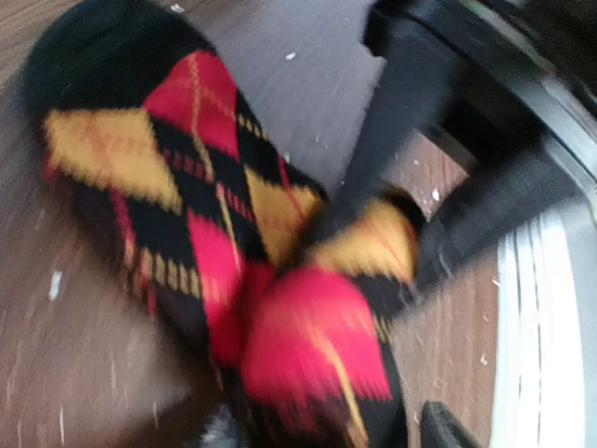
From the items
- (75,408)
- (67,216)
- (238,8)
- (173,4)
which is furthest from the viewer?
(238,8)

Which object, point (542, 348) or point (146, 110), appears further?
point (542, 348)

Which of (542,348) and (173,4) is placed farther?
(542,348)

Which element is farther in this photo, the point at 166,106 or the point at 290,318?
the point at 166,106

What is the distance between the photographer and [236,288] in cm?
10.6

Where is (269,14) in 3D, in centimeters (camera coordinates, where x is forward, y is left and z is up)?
(21.1, 2.1, 13.6)

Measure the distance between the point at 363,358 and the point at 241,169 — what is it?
77 mm

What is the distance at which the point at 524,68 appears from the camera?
3.24 inches

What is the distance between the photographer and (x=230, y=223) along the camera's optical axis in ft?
0.370

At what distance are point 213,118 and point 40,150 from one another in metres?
0.064

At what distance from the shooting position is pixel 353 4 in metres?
0.295

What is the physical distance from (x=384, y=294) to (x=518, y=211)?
45 millimetres

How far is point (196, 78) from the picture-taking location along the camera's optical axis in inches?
4.97

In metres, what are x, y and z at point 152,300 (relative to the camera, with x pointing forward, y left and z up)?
(0.105, 0.045, -0.023)

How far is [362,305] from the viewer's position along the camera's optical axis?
0.284 ft

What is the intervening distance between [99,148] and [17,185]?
0.033 meters

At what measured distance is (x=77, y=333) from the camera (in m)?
0.089

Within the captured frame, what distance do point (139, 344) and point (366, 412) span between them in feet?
0.219

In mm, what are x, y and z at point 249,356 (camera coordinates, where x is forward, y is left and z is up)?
(88, 13, -33)

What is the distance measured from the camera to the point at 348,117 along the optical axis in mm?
201

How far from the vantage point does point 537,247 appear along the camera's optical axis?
0.869 ft

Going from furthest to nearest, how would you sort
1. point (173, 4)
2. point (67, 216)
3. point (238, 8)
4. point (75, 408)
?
point (238, 8) > point (173, 4) > point (67, 216) > point (75, 408)
